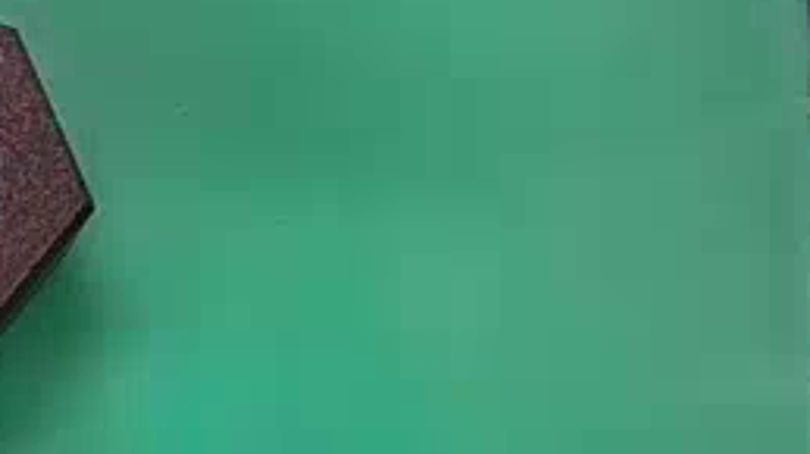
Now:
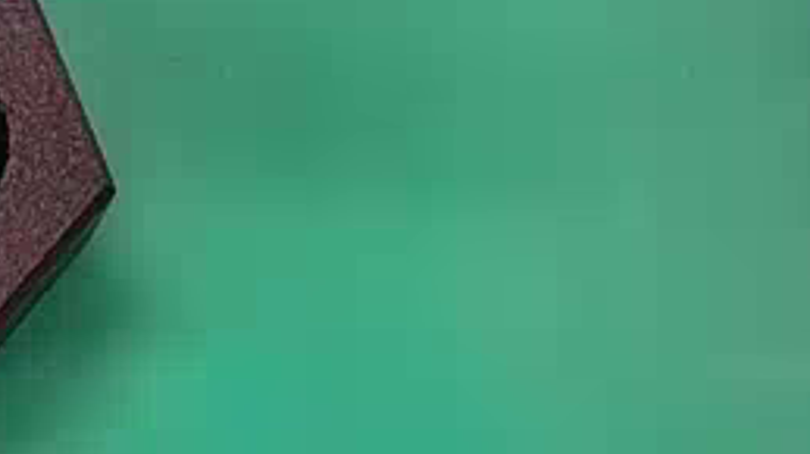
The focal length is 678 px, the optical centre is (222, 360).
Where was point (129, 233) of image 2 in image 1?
[111, 242]
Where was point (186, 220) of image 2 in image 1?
[163, 230]
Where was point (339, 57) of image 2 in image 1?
[308, 77]
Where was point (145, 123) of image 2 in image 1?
[125, 139]
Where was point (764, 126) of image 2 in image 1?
[705, 143]
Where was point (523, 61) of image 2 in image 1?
[481, 80]
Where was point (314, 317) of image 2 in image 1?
[283, 321]
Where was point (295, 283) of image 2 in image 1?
[266, 289]
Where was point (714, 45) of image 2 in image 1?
[659, 66]
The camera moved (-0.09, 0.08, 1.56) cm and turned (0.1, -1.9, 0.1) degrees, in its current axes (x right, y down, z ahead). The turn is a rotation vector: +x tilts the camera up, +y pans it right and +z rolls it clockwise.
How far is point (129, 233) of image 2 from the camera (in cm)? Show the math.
Same point in image 1: (111, 242)
Lens distortion: small
Without the rotation = (111, 242) rotated by (-0.1, 1.9, -0.1) degrees = (134, 244)
Parallax in y = 244 - 233 = 11 px
Pixels from centre = 244 - 360 = -116 px
Depth = (focal length * move down - pixels from centre * move ahead) / parallax = (678 * 0.08 - (-116) * 1.56) / 11 = (54.24 - (-180.96)) / 11 = 235.2 / 11 = 21.4 cm
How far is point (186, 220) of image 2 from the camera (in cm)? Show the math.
Same point in image 1: (163, 230)
Lens distortion: small
Without the rotation = (163, 230) rotated by (-0.1, 1.9, -0.1) degrees = (185, 232)
Parallax in y = 232 - 220 = 12 px
Pixels from centre = 232 - 360 = -128 px
Depth = (focal length * move down - pixels from centre * move ahead) / parallax = (678 * 0.08 - (-128) * 1.56) / 12 = (54.24 - (-199.68)) / 12 = 253.92 / 12 = 21.2 cm
